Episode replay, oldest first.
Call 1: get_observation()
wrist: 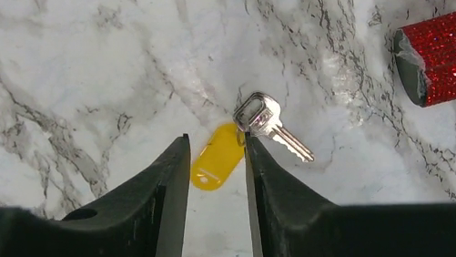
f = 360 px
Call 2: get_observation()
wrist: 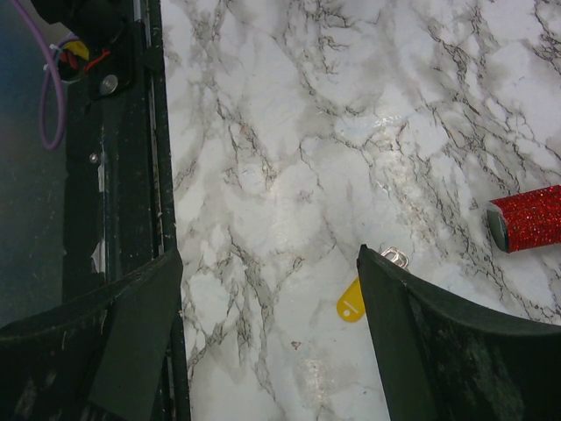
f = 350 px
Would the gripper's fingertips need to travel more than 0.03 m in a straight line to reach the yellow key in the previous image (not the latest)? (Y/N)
Y.
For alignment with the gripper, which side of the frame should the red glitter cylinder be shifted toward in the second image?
Left.
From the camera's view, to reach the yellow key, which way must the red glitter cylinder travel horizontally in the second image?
Left.
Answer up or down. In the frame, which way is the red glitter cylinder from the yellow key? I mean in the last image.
Up.
